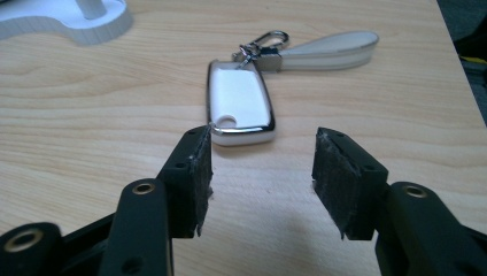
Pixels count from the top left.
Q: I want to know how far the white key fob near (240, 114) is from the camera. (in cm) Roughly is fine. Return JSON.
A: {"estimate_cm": 15}
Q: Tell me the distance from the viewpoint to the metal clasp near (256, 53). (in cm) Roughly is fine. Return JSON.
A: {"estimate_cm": 18}
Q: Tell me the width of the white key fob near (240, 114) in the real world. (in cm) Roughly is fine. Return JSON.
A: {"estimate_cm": 4}
